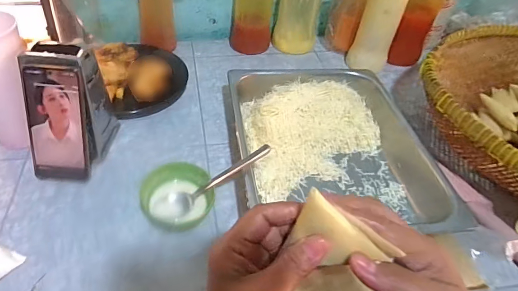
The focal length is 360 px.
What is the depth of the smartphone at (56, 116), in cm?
48.1
